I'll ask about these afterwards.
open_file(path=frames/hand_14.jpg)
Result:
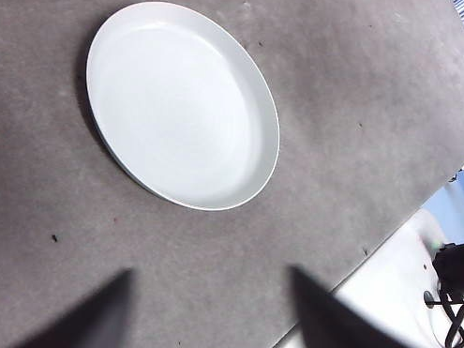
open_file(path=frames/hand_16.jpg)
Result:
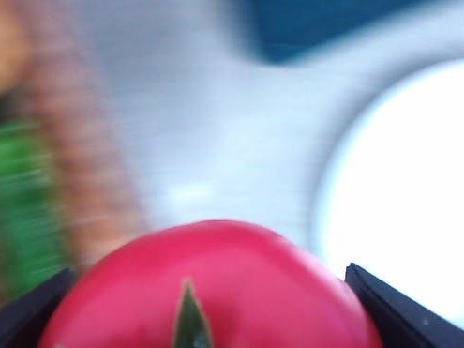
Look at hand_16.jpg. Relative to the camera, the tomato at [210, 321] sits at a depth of 0.075 meters.
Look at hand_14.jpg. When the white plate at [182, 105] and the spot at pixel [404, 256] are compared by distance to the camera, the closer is the white plate at [182, 105].
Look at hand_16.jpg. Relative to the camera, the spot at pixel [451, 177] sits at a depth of 0.280 meters.
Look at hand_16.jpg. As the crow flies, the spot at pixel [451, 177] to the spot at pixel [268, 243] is 0.231 meters.
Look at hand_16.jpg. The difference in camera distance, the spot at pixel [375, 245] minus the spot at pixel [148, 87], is 0.045 meters.
